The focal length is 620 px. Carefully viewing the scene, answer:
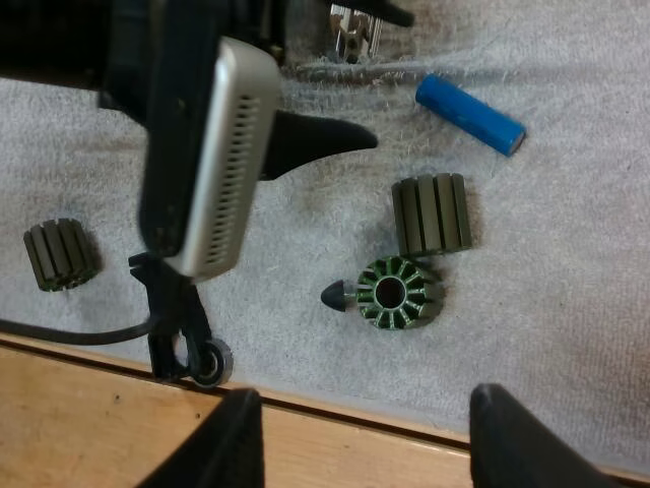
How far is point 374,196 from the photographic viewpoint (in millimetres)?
378

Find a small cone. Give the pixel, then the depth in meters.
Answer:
[333, 296], 0.371 meters

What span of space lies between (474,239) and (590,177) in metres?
0.07

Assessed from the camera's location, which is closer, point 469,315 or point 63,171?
point 469,315

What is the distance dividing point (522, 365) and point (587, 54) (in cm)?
17.0

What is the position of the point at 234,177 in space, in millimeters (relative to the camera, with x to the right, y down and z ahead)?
(-33, -26, 207)

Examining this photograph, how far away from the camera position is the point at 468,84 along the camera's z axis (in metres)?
0.36

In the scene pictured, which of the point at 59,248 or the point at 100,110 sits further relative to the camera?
the point at 100,110

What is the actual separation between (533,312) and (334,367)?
123 mm

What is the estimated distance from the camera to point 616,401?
31.7 cm

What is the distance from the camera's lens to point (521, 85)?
34.7cm

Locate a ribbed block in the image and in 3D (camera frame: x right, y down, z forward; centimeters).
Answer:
[432, 214], at (5.2, -2.1, 32.5)

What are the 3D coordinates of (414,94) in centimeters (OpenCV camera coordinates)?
(4.9, -9.6, 37.2)

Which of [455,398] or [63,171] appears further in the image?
[63,171]

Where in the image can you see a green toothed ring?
(397,294)

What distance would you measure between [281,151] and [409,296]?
0.10 m

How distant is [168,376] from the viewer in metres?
0.41

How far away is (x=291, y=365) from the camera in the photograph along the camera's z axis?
0.39m

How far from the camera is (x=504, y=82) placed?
350 millimetres

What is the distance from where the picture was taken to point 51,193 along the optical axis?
487 mm
